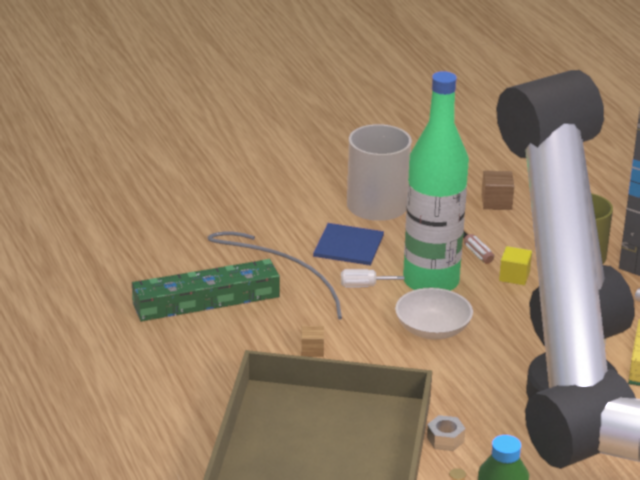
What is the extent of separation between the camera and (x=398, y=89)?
2.820m

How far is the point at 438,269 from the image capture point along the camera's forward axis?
2313 mm

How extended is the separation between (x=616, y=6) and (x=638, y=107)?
373 mm

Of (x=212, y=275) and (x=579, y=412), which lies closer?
(x=579, y=412)

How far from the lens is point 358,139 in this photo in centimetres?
249.7

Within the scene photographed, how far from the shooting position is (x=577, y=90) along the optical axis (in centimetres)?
201.1

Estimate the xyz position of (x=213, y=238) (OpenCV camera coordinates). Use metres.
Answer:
(-0.146, -0.002, 2.427)

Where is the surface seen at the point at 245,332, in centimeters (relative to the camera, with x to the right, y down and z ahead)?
(-9.5, 11.7, 225.2)

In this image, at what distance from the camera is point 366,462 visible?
2.036 metres

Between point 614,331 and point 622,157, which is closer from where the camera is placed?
point 614,331

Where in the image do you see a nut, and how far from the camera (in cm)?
[446,433], 205.6 cm

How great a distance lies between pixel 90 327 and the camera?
2.254m

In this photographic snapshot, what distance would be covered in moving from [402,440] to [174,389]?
0.289 metres

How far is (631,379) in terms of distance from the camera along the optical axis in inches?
85.44

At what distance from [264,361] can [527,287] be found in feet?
1.341

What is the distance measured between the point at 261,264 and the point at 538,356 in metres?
0.393

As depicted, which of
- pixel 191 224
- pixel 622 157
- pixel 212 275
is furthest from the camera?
pixel 622 157

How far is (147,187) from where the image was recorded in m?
2.549
